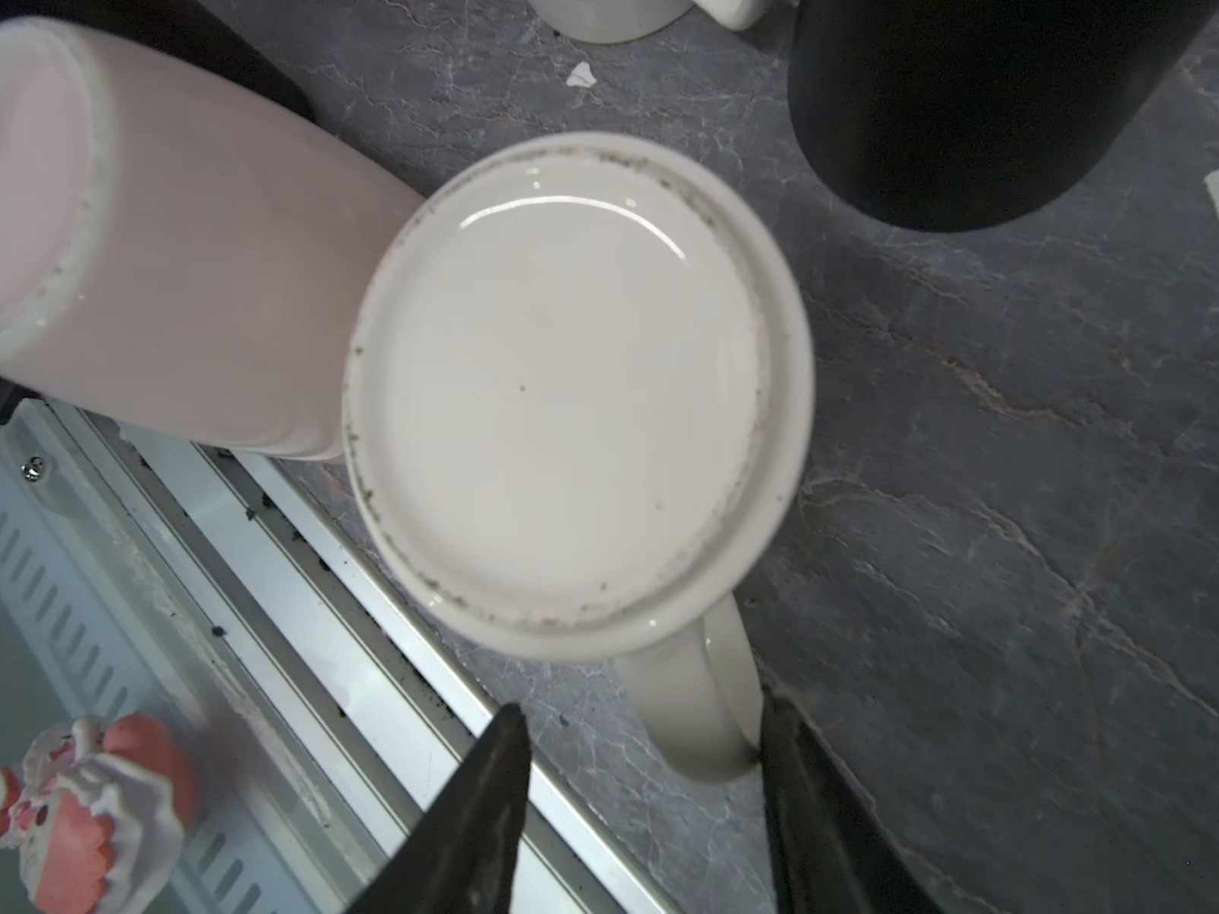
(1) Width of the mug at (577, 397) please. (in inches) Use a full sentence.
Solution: The breadth of the mug at (577, 397) is about 3.0 inches.
